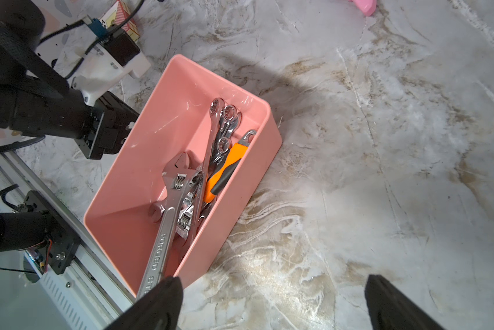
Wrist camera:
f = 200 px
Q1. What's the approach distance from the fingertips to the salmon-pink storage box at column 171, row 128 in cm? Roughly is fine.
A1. 21

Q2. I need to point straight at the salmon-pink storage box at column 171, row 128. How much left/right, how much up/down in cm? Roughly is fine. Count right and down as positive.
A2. [-15, -2]

